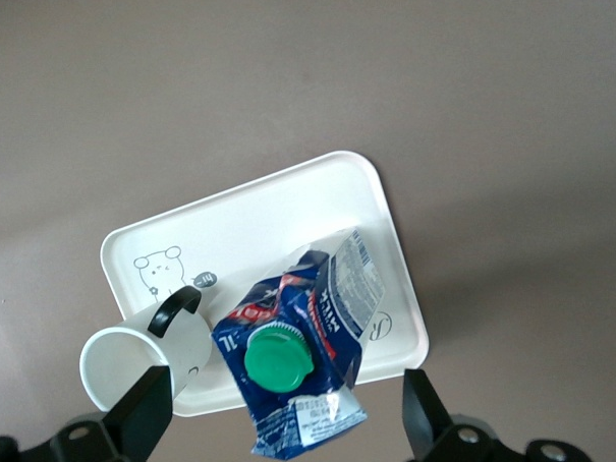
Q: Find the cup and give the pixel. Don't guess: give "can't see it" if it isn't shown.
A: (143, 358)
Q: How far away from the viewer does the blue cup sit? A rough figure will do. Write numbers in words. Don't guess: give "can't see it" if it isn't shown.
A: can't see it
